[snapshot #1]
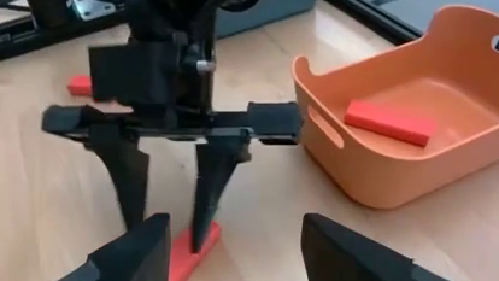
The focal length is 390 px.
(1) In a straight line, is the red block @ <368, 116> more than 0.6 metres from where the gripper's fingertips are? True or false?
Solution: False.
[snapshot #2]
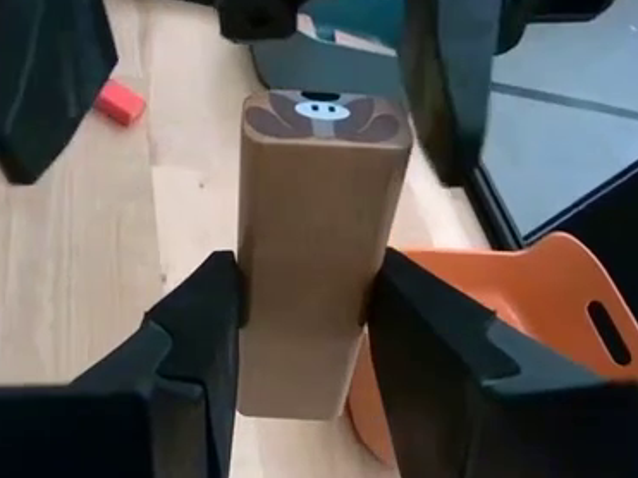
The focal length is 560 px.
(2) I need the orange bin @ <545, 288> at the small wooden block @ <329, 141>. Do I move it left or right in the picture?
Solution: Left.
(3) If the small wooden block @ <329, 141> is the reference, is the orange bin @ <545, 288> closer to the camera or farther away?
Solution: Farther.
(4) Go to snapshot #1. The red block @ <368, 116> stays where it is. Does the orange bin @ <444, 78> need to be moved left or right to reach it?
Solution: Left.
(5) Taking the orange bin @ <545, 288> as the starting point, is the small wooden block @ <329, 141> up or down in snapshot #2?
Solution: Up.
